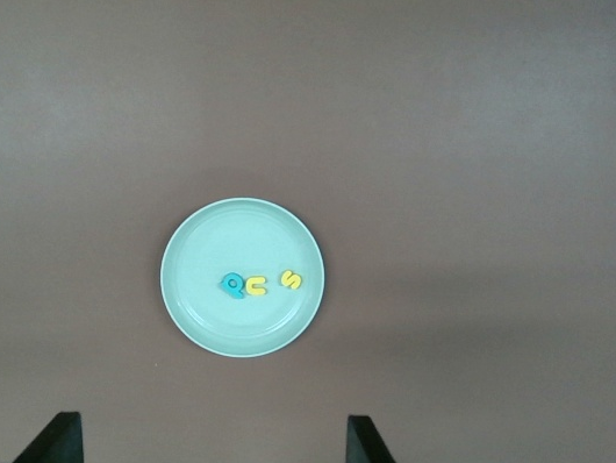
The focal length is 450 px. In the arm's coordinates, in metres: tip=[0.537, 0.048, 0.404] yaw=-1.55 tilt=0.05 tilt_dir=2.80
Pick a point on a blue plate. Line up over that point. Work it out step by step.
Blue plate: pixel (238, 242)
Going straight down, the gripper lands at: (241, 257)
Gap right in the picture: about -0.003 m
Gap up in the picture: about 0.018 m
Picture right, in the arm's axes = (cos(yaw), sin(yaw)) = (cos(-1.55), sin(-1.55)) = (0.021, -1.000)
Picture up, in the arm's axes = (-sin(yaw), cos(yaw)) = (1.000, 0.021)
Move = gap right * picture right + gap up * picture up = -0.003 * (0.021, -1.000) + 0.018 * (1.000, 0.021) = (0.018, 0.003) m
New position = tip + move = (0.537, 0.048) + (0.018, 0.003) = (0.555, 0.051) m
Length of the move = sqrt(0.018^2 + 0.003^2) = 0.018 m
Lined up before the move (within 0.02 m)? 0.018 < 0.02, so yes
